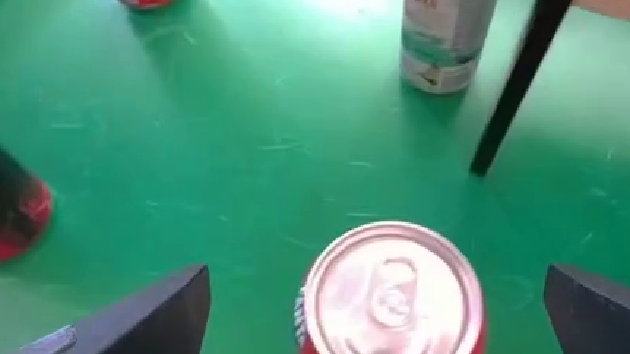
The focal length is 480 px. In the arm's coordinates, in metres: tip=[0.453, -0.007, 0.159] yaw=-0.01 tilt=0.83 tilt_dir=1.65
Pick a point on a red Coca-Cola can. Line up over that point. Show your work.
Red Coca-Cola can: at (391, 329)
Spot straight below the gripper: (391, 331)
Error right in the picture ≈ 0.000 m
Error up in the picture ≈ 0.001 m
Picture right, in the arm's axes = (cos(yaw), sin(yaw)) = (cos(-0.01), sin(-0.01)) = (1.000, -0.010)
Picture up, in the arm's axes = (-sin(yaw), cos(yaw)) = (0.010, 1.000)
Move = error right * picture right + error up * picture up = 0.000 * (1.000, -0.010) + 0.001 * (0.010, 1.000) = (0.000, 0.001) m
New position = tip + move = (0.453, -0.007) + (0.000, 0.001) = (0.453, -0.006) m
Distance to move = sqrt(0.000^2 + 0.001^2) = 0.001 m
Lined up before the move (within 0.02 m)? 0.001 < 0.02, so yes
